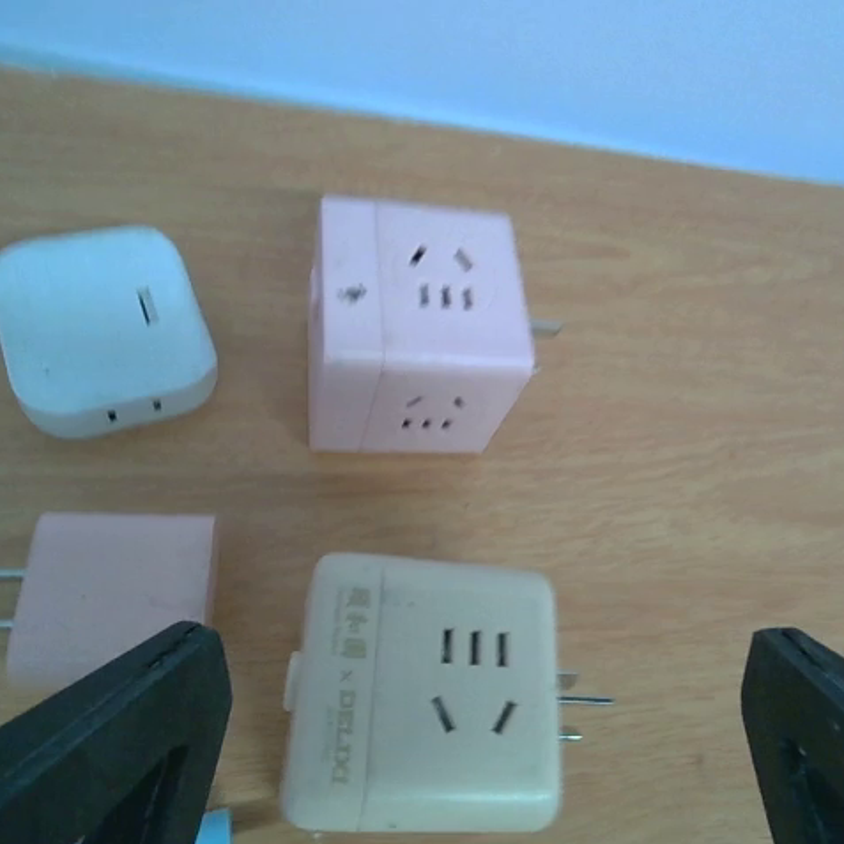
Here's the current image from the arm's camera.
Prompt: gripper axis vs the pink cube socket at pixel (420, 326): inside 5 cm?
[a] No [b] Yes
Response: b

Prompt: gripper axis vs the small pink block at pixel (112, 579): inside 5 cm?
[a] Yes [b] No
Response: b

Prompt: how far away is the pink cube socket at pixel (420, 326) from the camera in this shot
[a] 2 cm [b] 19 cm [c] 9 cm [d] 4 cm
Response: b

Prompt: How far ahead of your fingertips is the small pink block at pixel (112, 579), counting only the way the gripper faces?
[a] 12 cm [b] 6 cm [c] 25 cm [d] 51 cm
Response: b

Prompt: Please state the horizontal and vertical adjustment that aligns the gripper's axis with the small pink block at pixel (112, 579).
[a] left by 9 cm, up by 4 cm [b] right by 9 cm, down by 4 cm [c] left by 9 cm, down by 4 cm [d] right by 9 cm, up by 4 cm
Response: c

